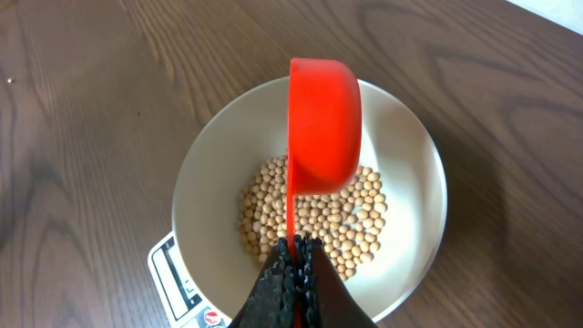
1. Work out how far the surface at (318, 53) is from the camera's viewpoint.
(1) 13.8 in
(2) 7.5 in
(1)
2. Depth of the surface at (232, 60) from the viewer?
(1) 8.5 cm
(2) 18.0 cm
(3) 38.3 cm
(3)
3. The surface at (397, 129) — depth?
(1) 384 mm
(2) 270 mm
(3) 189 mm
(3)
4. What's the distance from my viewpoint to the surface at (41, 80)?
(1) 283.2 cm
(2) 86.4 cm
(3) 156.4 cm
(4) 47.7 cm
(4)
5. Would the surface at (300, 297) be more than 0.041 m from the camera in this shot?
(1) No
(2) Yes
(2)
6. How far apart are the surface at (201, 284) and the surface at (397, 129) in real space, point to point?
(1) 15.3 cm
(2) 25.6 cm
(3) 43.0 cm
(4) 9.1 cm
(1)
